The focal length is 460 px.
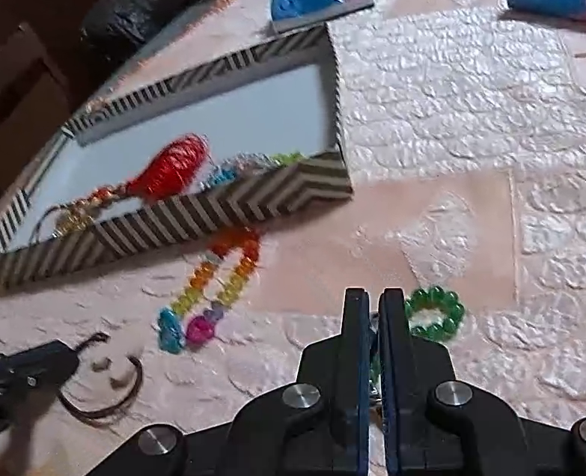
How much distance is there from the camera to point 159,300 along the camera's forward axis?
0.28 metres

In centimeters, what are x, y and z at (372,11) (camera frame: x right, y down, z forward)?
(9.1, -27.4, 50.8)

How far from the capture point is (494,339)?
181 millimetres

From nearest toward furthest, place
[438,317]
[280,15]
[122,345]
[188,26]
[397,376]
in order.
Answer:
[397,376], [438,317], [122,345], [280,15], [188,26]

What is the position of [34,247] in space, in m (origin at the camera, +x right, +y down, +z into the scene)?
(-0.201, 0.012, 0.318)

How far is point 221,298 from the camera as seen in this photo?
0.26m

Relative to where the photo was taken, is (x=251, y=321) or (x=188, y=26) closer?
(x=251, y=321)

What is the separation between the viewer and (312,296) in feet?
0.78

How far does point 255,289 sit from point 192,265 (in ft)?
0.18

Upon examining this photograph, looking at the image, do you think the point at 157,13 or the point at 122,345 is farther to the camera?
the point at 157,13

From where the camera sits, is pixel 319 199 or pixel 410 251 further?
pixel 319 199

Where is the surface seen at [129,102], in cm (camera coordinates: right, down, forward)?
(-18.6, -14.4, 47.8)

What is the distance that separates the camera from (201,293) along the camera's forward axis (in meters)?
0.27

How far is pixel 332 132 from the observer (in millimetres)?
334

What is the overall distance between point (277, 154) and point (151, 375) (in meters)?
0.18

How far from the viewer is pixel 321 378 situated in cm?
8.9

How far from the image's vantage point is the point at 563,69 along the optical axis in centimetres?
29.6

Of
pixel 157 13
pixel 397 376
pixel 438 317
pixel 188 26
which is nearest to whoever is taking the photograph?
pixel 397 376

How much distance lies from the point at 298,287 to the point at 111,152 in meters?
0.32

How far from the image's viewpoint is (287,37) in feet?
1.39

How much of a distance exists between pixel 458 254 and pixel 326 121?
17.3cm

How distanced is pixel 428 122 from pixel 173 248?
0.20m

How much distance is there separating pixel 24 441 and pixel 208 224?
0.19 m
